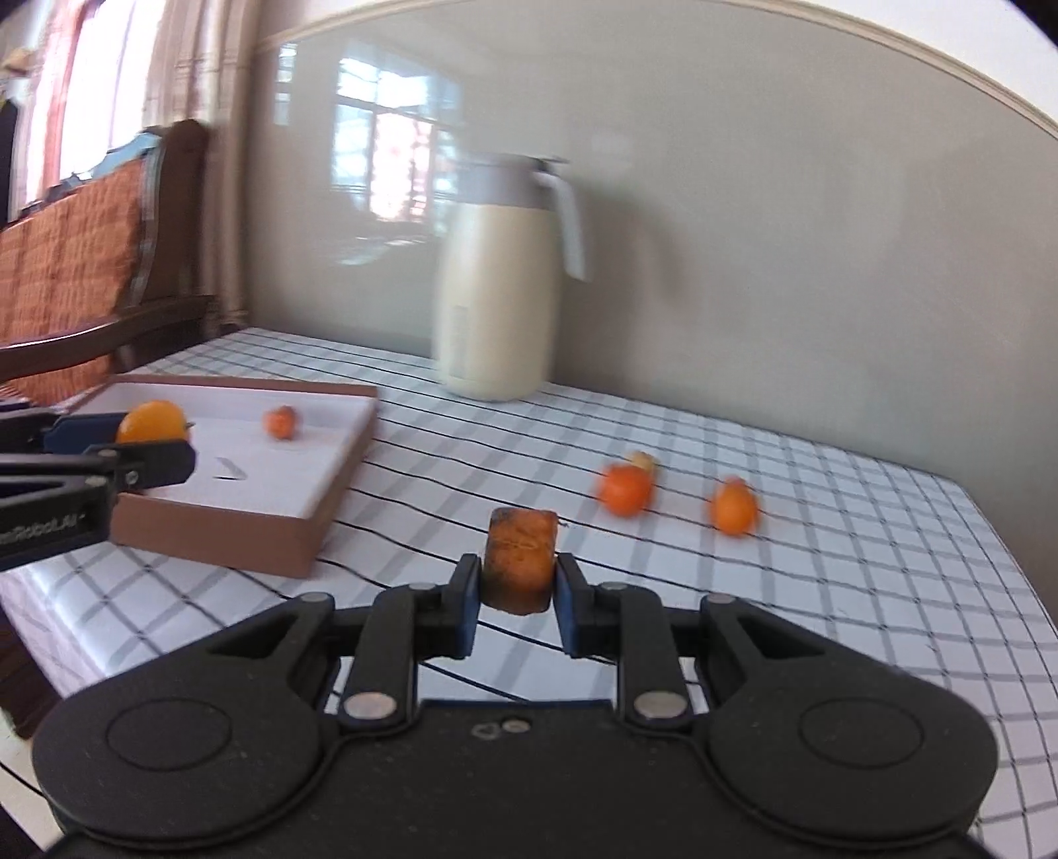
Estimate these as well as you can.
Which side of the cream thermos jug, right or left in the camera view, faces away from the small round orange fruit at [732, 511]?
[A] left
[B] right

A

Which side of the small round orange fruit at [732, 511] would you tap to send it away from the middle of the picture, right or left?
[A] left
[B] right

A

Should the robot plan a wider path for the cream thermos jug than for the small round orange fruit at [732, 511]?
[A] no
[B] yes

B

